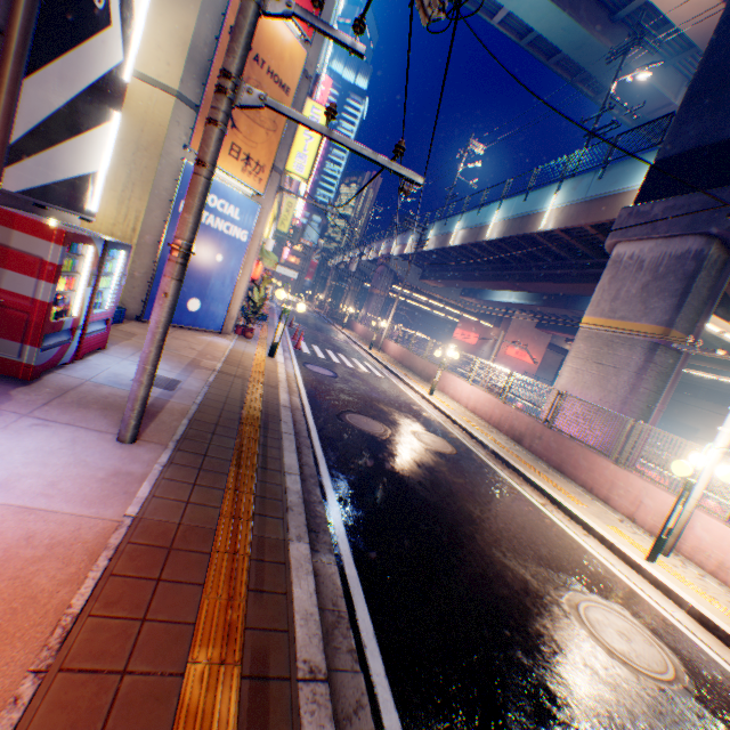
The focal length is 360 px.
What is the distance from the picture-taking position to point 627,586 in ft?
19.4

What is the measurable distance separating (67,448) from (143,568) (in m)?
1.90

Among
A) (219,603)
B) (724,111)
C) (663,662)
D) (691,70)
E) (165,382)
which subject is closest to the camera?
(219,603)

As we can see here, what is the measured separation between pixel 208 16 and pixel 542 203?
1661 centimetres

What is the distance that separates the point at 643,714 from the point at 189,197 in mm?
6886

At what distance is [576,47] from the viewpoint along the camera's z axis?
2362 centimetres

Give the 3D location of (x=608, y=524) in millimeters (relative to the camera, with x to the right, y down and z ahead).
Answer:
(5280, 3450, 7914)

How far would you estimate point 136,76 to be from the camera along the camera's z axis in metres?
8.59

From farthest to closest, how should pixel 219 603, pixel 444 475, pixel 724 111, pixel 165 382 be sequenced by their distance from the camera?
pixel 724 111 → pixel 444 475 → pixel 165 382 → pixel 219 603

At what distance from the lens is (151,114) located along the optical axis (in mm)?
8820

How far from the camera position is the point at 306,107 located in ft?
41.1

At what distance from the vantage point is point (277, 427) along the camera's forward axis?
648 centimetres

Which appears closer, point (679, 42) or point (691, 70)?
point (679, 42)

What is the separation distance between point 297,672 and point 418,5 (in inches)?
265

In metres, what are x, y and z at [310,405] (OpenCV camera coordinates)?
(-1.35, 1.01, 9.12)

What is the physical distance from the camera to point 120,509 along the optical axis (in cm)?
333

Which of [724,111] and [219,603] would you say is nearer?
[219,603]

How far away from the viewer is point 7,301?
4605 millimetres

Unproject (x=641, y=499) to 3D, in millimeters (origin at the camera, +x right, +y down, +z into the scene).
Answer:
(6459, 3130, 8523)

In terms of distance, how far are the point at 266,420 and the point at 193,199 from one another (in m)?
3.86

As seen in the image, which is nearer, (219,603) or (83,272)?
(219,603)

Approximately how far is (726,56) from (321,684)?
1911 cm

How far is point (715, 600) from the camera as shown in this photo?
607cm
